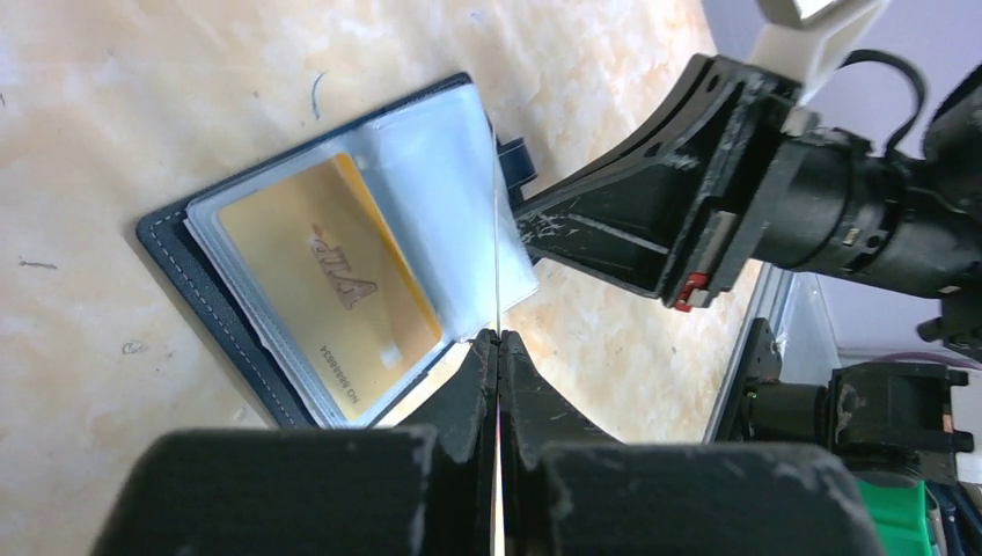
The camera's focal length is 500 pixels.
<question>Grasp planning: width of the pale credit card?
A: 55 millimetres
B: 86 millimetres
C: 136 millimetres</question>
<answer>A</answer>
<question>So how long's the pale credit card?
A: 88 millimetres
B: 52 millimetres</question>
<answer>A</answer>
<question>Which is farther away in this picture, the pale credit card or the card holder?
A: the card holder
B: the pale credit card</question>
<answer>B</answer>
